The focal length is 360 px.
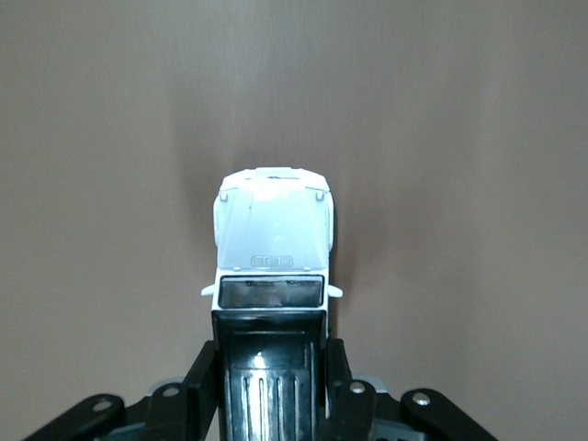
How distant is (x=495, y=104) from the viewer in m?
0.164

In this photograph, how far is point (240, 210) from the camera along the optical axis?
145mm

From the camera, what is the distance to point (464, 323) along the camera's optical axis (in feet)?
0.600

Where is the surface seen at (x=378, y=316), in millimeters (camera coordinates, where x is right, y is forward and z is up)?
(42, 182, -47)

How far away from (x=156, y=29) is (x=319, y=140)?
0.290 feet

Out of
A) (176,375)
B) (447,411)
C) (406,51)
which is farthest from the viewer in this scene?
(176,375)

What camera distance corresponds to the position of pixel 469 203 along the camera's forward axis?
172mm

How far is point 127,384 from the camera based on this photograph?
19.0cm

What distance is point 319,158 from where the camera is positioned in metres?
0.168

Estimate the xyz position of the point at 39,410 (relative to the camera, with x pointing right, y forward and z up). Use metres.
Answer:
(-0.140, 0.193, -0.101)

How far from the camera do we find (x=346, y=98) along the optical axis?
0.163 meters

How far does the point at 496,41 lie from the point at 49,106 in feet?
0.682

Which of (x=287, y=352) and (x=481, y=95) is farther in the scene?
(x=481, y=95)

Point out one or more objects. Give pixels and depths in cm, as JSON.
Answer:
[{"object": "white jeep toy", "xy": [272, 241], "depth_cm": 14.5}]

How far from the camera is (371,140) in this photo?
0.547ft

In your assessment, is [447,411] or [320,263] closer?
[447,411]

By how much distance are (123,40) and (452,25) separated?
14.8 centimetres

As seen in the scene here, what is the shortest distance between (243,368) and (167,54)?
0.460ft
